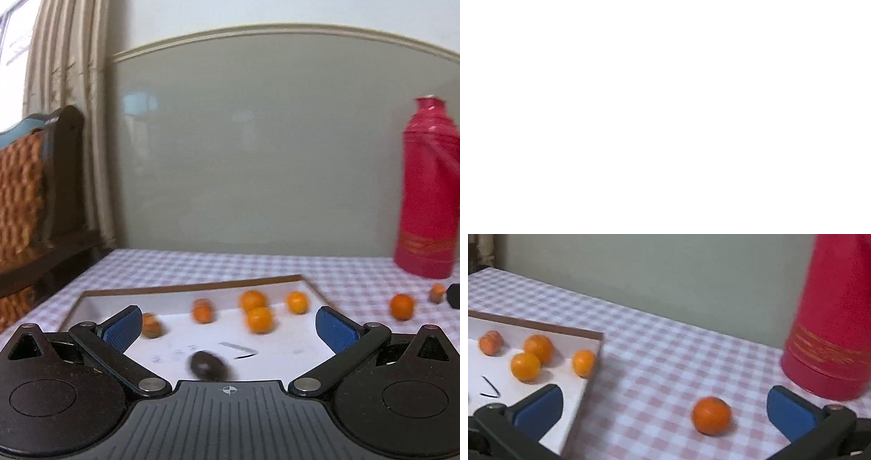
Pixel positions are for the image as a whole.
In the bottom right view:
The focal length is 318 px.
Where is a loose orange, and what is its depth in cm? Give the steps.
Position in the image: (711, 415)
Opposite edges: (690, 417), (733, 417)
Size in the image = 733 - 690 = 43 px
Physical size ≈ 4.4 cm
Distance from the camera = focal length * physical size / size in the image = 318 * 4.4 / 43 = 32.5 cm
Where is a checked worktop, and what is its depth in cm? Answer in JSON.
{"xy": [674, 348], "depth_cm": 47.5}
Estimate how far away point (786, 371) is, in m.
0.44
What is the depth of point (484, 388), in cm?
31.0
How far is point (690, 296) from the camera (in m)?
0.59
